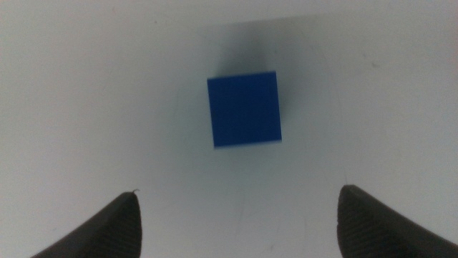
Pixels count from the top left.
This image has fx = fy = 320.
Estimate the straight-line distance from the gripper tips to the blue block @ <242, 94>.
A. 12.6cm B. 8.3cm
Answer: A
